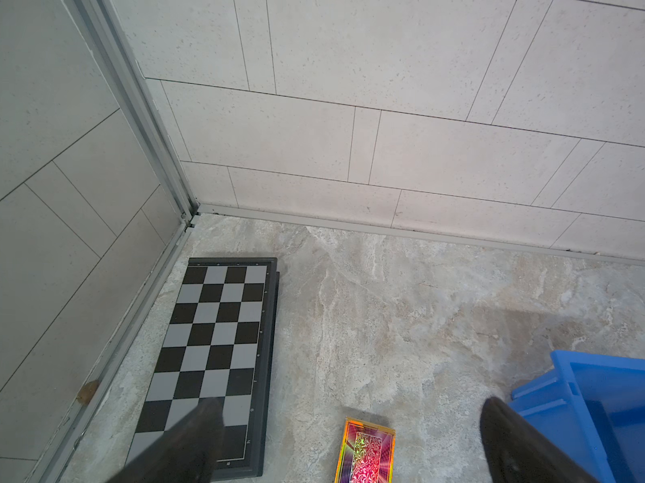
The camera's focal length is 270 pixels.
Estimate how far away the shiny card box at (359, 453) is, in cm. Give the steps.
True span ~ 5.7 cm
Edges: (340, 450), (393, 459)
Span in the image = sqrt((393 - 340)**2 + (459 - 450)**2) = 54 px
Depth = focal length * true span / span in the image = 270 * 5.7 / 54 = 28.5 cm
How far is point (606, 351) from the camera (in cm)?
40.2
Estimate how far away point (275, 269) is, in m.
0.39
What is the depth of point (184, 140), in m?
0.43
